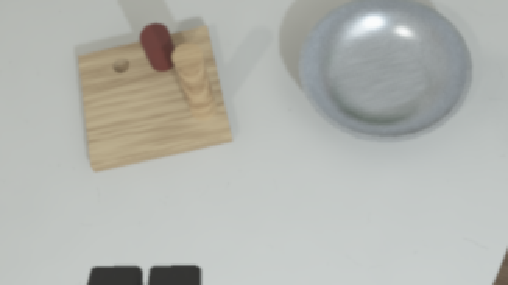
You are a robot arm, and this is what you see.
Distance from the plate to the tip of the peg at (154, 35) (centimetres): 2.8 cm
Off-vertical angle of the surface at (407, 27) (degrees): 45°
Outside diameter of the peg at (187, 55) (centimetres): 1.7 cm
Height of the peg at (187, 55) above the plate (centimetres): 6.6 cm
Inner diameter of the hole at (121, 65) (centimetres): 1.2 cm
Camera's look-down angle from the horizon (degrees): 66°
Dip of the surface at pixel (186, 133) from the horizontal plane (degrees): 0°
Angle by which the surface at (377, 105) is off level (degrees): 0°
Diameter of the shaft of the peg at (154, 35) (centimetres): 2.0 cm
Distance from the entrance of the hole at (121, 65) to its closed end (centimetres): 0.6 cm
